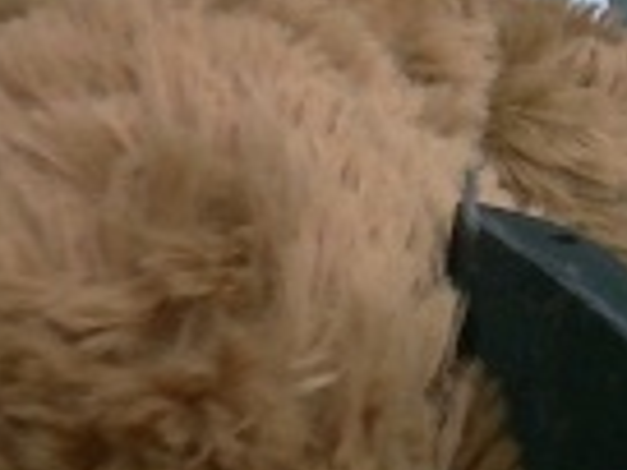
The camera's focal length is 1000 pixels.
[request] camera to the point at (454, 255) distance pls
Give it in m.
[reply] 0.101m.
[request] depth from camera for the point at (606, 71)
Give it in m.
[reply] 0.162m.
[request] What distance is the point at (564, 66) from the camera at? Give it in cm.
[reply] 15.7cm.
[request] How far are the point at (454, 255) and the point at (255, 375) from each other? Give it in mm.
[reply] 26mm.
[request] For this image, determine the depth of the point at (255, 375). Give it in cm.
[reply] 8.4cm.
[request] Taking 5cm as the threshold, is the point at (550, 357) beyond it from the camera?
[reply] Yep.
